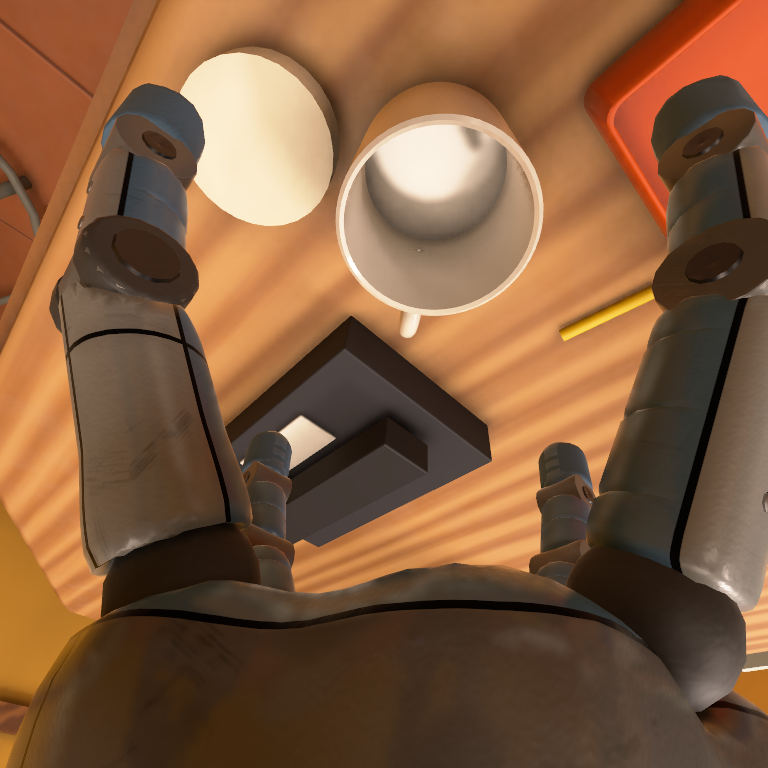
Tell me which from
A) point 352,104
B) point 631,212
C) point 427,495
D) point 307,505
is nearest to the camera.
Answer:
point 352,104

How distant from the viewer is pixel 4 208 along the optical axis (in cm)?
111.3

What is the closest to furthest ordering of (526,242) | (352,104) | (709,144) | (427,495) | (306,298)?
1. (709,144)
2. (526,242)
3. (352,104)
4. (306,298)
5. (427,495)

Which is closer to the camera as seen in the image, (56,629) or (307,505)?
(307,505)

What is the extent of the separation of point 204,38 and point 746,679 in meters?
3.511

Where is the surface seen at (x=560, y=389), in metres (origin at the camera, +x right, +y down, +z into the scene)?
(0.159, 0.005, 0.403)

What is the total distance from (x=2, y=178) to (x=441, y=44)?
4.206ft

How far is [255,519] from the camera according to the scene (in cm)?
12.4

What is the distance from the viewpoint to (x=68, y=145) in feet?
3.281

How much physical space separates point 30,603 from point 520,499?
51.57 inches

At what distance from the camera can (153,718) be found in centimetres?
3.2

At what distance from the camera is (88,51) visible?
0.878 meters

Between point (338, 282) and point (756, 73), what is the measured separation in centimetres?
27.1

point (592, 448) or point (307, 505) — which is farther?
point (592, 448)

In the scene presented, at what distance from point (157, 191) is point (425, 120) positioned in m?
0.151

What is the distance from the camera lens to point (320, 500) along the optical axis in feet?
1.313

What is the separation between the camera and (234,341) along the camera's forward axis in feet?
1.288

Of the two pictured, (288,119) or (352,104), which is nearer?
(288,119)

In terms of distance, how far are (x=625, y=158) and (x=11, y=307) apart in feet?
1.668

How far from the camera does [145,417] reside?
4.9 centimetres

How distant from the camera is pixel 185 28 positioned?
9.65 inches

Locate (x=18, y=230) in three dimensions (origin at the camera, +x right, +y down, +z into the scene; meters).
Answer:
(-0.941, -0.395, 1.151)

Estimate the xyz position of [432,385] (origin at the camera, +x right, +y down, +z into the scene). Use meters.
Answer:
(0.043, 0.001, 0.401)
